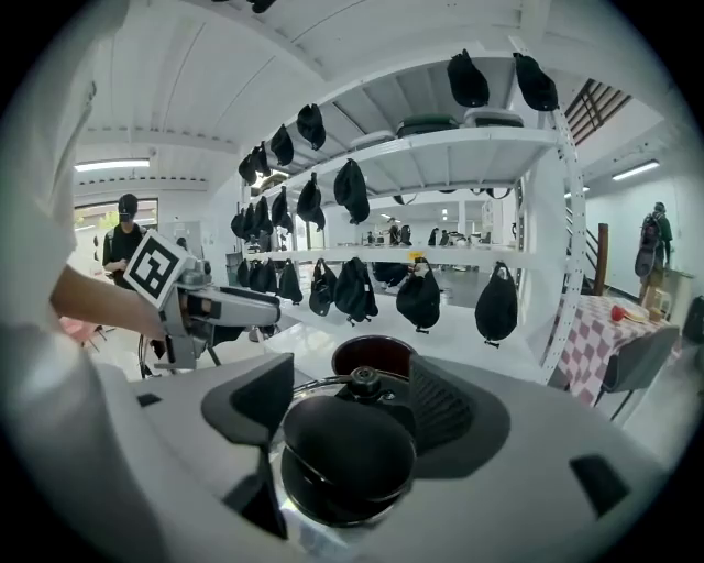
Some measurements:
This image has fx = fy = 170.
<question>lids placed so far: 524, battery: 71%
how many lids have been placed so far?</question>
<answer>524 lids have been placed so far.</answer>
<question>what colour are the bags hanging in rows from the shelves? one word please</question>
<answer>black</answer>
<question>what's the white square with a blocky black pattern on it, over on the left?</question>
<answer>a printed fiducial marker</answer>
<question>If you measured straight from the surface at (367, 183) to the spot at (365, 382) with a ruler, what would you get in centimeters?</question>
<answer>105.7</answer>
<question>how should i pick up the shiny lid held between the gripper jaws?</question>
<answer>by its knob, keeping it level</answer>
